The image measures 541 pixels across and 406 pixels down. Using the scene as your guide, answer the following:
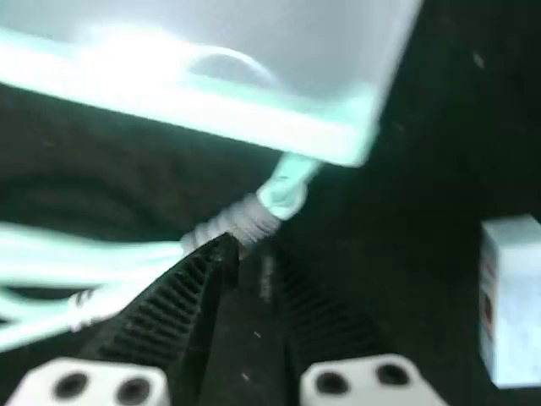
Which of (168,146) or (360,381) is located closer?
(360,381)

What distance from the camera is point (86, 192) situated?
124 millimetres

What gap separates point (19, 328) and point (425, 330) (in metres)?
0.151

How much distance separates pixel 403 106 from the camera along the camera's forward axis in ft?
0.345

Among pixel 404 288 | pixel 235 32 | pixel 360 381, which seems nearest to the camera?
pixel 360 381

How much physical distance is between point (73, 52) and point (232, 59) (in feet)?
0.139

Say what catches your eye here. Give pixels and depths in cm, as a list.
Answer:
- short white ribbed connector [245,222]: 12.2 cm

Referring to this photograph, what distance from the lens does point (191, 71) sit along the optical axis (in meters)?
0.105

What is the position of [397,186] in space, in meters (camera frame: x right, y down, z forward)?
(0.040, -0.003, 0.116)

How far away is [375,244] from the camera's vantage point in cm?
12.6

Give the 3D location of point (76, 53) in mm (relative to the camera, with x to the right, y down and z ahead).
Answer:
(-51, -38, 103)

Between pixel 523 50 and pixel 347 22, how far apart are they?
0.146 feet

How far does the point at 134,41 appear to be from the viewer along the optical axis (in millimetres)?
102

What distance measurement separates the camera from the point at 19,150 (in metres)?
0.118

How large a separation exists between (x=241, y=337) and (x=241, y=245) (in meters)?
0.041

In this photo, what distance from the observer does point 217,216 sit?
0.125m

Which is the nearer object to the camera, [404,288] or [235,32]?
[235,32]

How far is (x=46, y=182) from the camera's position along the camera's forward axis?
0.403ft
